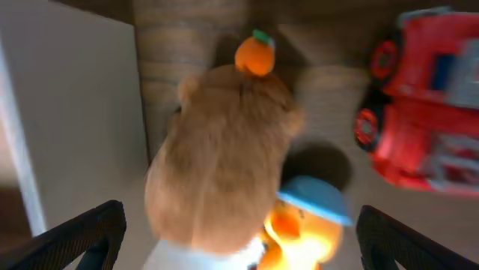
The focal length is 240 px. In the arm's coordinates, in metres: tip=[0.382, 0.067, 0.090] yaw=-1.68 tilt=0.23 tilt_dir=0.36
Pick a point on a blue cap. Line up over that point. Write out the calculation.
Blue cap: pixel (315, 196)
Going straight down, the gripper lands at: (241, 196)
Offset right in the picture: about 0.043 m
Offset up in the picture: about -0.017 m
Picture right, in the arm's axes = (cos(yaw), sin(yaw)) = (cos(-1.68), sin(-1.68)) = (-0.109, -0.994)
Picture up, in the arm's axes = (-sin(yaw), cos(yaw)) = (0.994, -0.109)
Move = offset right * picture right + offset up * picture up = 0.043 * (-0.109, -0.994) + (-0.017) * (0.994, -0.109) = (-0.022, -0.041) m
Goal = tip + move = (0.382, 0.067) + (-0.022, -0.041) = (0.360, 0.026) m
Distance to move = sqrt((-0.022)^2 + (-0.041)^2) = 0.047 m
Lined up to begin with (within 0.02 m)? 0.047 >= 0.02, so no
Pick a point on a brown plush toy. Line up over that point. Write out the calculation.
Brown plush toy: pixel (224, 157)
Going straight down, the gripper lands at: (241, 196)
Offset right in the picture: about -0.009 m
Offset up in the picture: about 0.018 m
Picture right, in the arm's axes = (cos(yaw), sin(yaw)) = (cos(-1.68), sin(-1.68)) = (-0.109, -0.994)
Picture up, in the arm's axes = (-sin(yaw), cos(yaw)) = (0.994, -0.109)
Move = offset right * picture right + offset up * picture up = -0.009 * (-0.109, -0.994) + 0.018 * (0.994, -0.109) = (0.019, 0.007) m
Goal = tip + move = (0.382, 0.067) + (0.019, 0.007) = (0.401, 0.074) m
Distance to move = sqrt(0.019^2 + 0.007^2) = 0.02025 m
Lined up to begin with (within 0.02 m)? 0.02025 >= 0.02, so no
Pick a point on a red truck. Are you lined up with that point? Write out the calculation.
Red truck: pixel (426, 128)
Going straight down, the gripper lands at: (241, 196)
Offset right in the picture: about 0.090 m
Offset up in the picture: about 0.031 m
Picture right, in the arm's axes = (cos(yaw), sin(yaw)) = (cos(-1.68), sin(-1.68)) = (-0.109, -0.994)
Picture up, in the arm's axes = (-sin(yaw), cos(yaw)) = (0.994, -0.109)
Move = offset right * picture right + offset up * picture up = 0.090 * (-0.109, -0.994) + 0.031 * (0.994, -0.109) = (0.021, -0.093) m
Goal = tip + move = (0.382, 0.067) + (0.021, -0.093) = (0.403, -0.026) m
Distance to move = sqrt(0.021^2 + (-0.093)^2) = 0.095 m
Lined up (within 0.02 m)? 0.095 >= 0.02, so no
